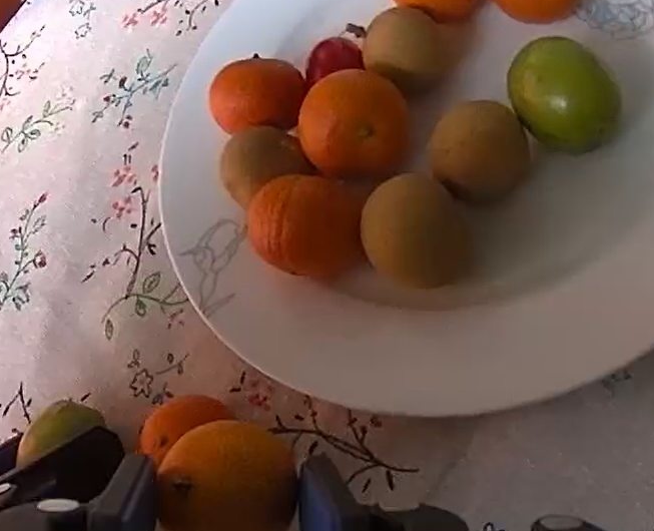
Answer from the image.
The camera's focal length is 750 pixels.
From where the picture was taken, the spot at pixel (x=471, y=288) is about 8 inches away.
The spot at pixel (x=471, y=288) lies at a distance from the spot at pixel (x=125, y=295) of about 5 inches.
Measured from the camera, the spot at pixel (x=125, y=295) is 10 inches away.
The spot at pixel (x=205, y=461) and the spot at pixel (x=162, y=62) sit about 9 inches from each other.
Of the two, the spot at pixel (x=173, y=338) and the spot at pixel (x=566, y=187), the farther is the spot at pixel (x=173, y=338).
